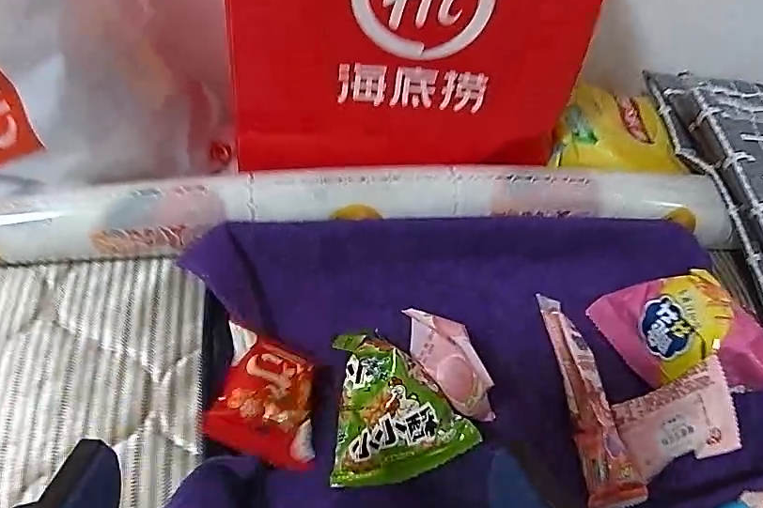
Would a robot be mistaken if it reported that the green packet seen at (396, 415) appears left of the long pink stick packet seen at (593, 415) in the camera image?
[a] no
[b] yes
a
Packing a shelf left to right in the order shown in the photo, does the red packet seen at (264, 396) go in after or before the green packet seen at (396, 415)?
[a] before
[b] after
a
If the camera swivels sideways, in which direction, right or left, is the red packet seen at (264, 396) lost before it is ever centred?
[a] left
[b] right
b
